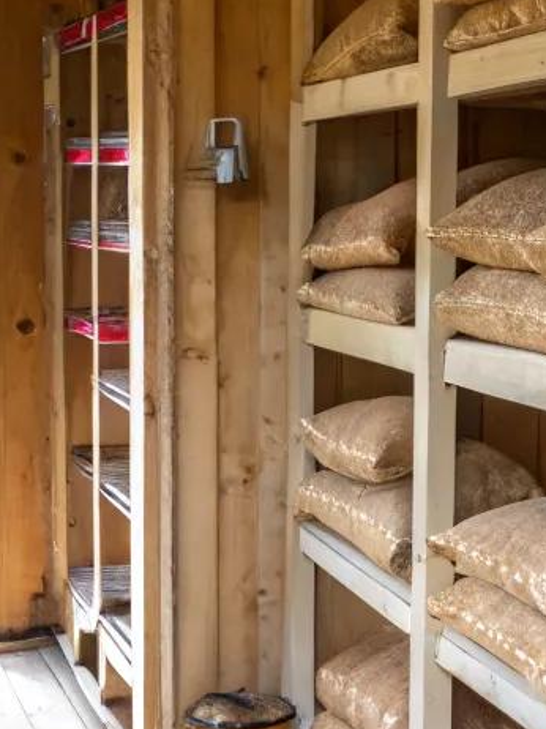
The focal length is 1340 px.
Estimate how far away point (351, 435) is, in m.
2.898
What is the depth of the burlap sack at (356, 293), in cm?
286.7
